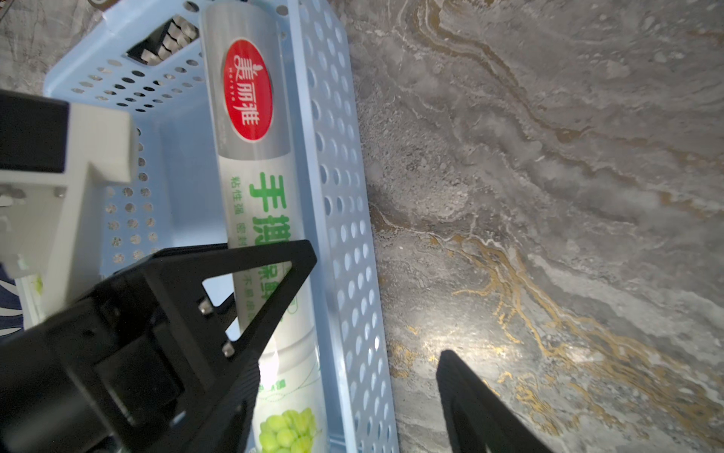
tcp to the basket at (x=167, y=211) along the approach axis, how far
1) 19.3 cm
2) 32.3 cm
1) 19.3 cm
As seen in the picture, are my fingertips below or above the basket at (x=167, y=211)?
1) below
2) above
1) below
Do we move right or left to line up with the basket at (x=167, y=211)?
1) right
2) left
2) left
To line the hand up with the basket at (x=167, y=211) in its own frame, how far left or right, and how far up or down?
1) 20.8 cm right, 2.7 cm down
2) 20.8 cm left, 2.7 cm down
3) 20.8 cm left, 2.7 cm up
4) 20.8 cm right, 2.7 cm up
2) 20.8 cm left, 2.7 cm down
